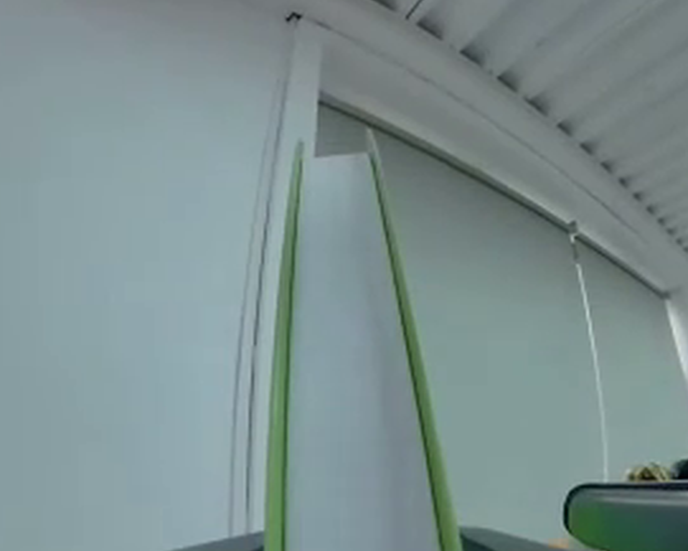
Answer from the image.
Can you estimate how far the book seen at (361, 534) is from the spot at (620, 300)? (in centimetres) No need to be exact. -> 275
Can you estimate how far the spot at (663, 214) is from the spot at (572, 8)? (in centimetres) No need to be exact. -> 182
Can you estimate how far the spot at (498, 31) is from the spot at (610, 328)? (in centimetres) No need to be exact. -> 168
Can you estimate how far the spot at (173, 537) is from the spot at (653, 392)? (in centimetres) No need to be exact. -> 279
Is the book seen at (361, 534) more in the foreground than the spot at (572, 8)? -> yes
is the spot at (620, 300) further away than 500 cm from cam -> no
